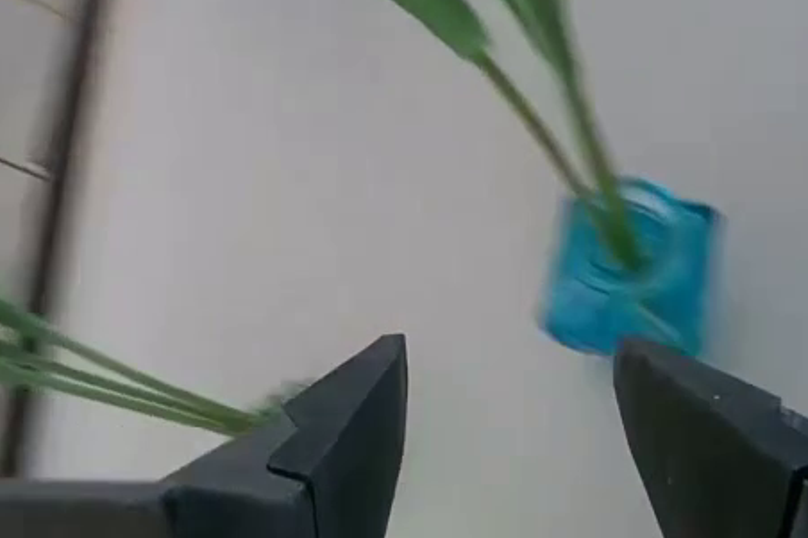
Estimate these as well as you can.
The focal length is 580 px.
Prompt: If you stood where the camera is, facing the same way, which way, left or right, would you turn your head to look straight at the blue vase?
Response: Right

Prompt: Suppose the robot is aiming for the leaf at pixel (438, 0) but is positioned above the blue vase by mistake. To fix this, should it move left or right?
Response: Left

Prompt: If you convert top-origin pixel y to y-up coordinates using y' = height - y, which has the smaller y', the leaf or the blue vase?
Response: The blue vase

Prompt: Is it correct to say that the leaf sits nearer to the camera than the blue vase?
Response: Yes

